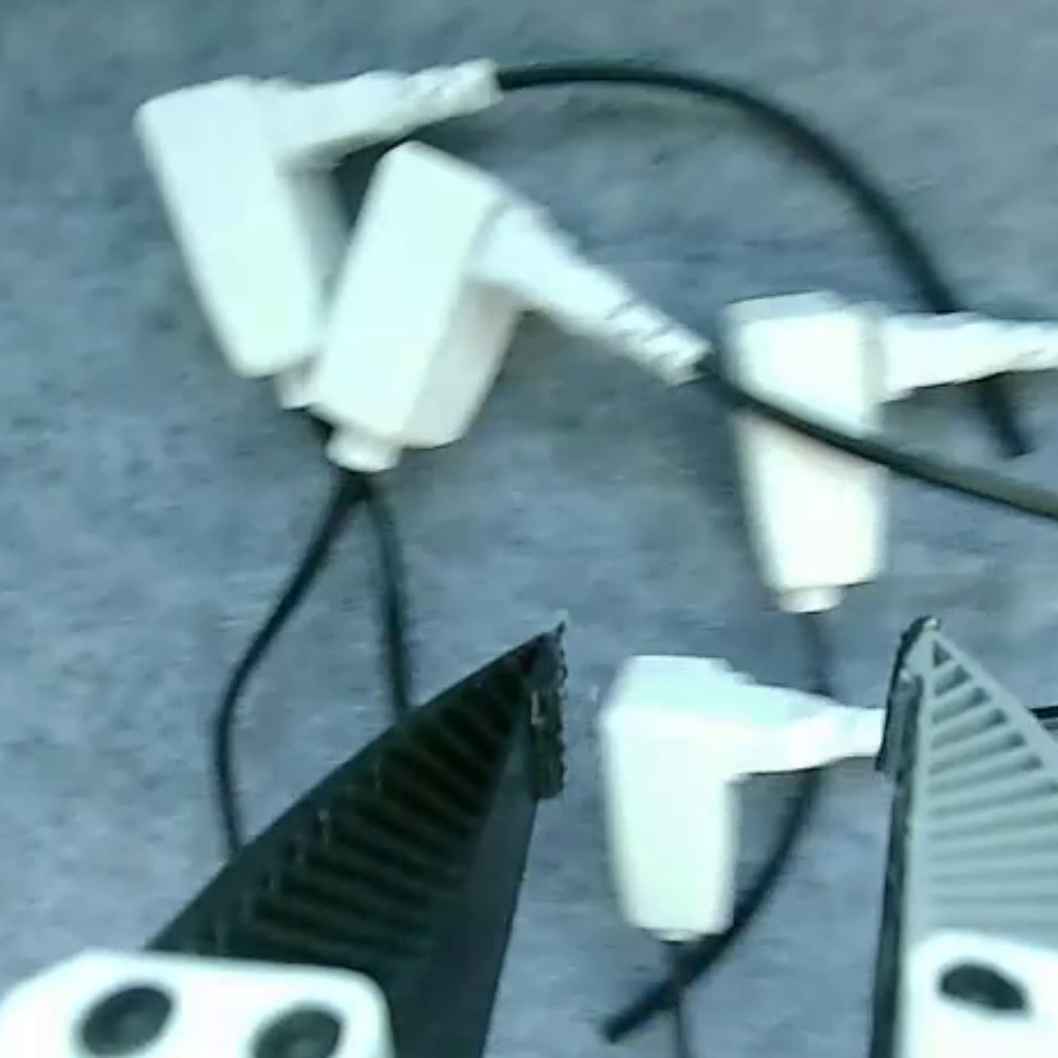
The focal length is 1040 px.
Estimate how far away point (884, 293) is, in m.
0.192
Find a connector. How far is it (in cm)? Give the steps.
Position in the image: (681, 785)
Edge pixels: (672, 941), (754, 682)
Apparent span = √((754 − 672)² + (941 − 682)²) = 272 px
True span ≈ 5.6 cm
Distance from the camera = focal length × true span / apparent span = 1040 × 5.6 / 272 = 21.4 cm
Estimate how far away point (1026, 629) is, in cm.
20.5
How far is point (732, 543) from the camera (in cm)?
21.0
